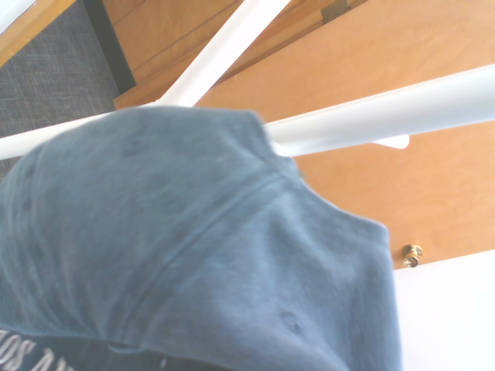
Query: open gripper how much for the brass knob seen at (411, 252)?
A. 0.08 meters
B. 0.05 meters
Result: B
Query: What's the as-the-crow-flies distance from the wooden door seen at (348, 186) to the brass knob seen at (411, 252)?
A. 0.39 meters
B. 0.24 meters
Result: B
